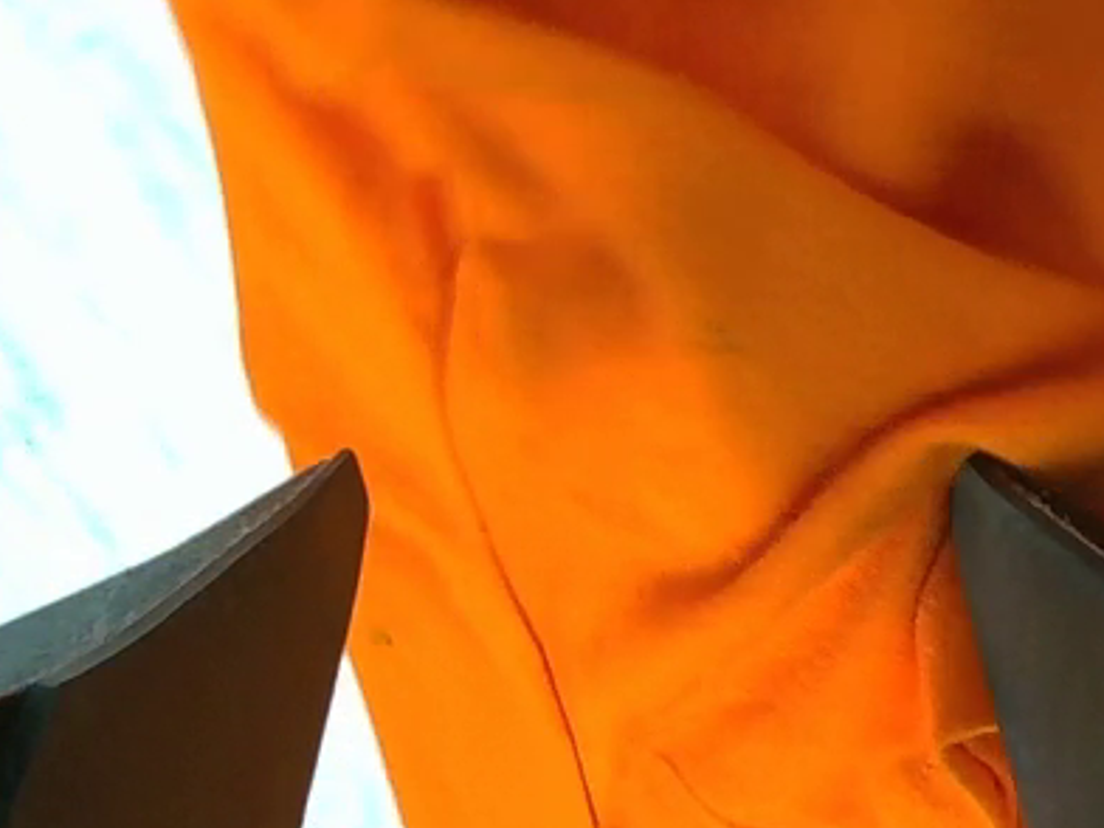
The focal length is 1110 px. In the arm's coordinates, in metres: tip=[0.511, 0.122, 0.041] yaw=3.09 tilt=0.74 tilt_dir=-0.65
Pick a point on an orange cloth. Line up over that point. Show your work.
Orange cloth: at (775, 83)
Going straight down, the gripper lands at: (690, 461)
Offset right in the picture ~ 0.002 m
Offset up in the picture ~ 0.051 m
Picture right, in the arm's axes = (cos(yaw), sin(yaw)) = (cos(3.09), sin(3.09)) = (-0.999, 0.052)
Picture up, in the arm's axes = (-sin(yaw), cos(yaw)) = (-0.052, -0.999)
Move = offset right * picture right + offset up * picture up = 0.002 * (-0.999, 0.052) + 0.051 * (-0.052, -0.999) = (-0.005, -0.051) m
Target = tip + move = (0.511, 0.122) + (-0.005, -0.051) = (0.506, 0.071) m
Length of the move = sqrt((-0.005)**2 + (-0.051)**2) = 0.051 m
Lined up before moving (within 0.02 m)? 0.051 >= 0.02, so no
